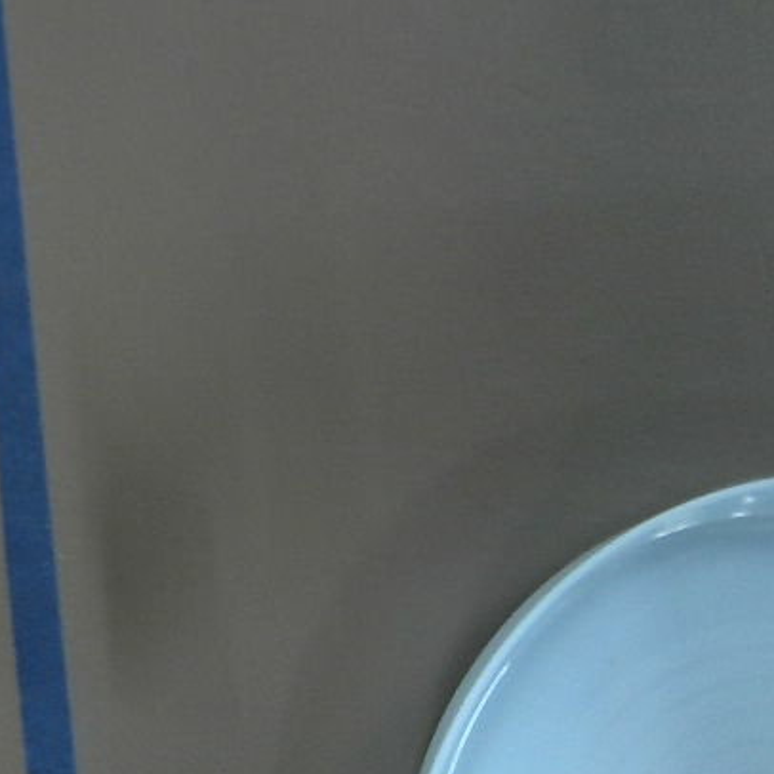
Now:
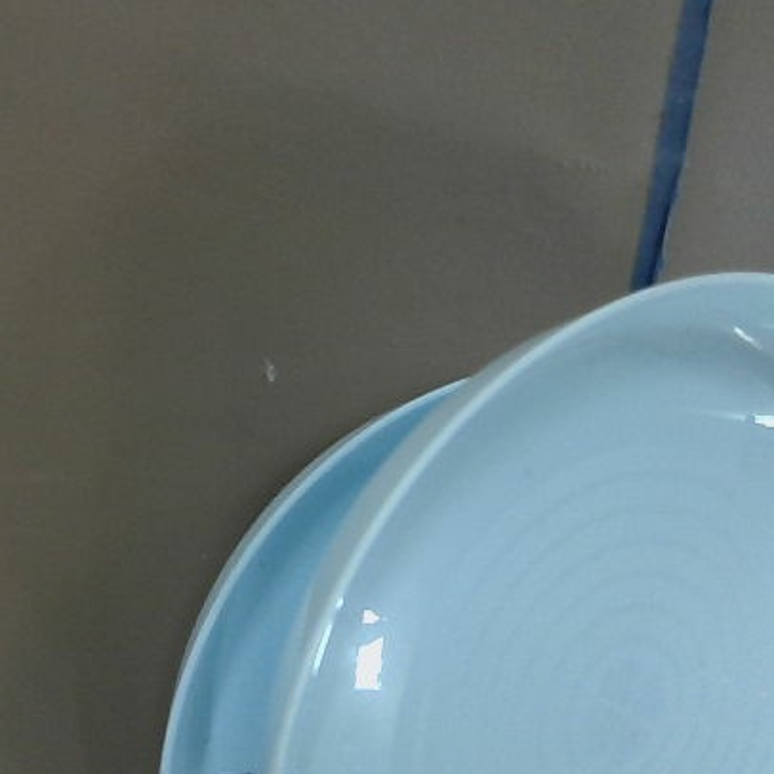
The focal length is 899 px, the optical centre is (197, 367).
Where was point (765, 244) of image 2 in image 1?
out of view
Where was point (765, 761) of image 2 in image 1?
out of view
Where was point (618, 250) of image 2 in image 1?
out of view
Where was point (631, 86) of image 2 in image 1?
out of view
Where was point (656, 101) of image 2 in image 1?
out of view
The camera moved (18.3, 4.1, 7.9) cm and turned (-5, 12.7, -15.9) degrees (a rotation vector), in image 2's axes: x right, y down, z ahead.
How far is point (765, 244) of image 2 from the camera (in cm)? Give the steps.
In image 1: out of view, so can't triangulate
Depth by eye ≈ 24.6 cm
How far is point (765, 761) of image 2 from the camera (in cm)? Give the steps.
In image 1: out of view, so can't triangulate
Depth by eye ≈ 18.6 cm
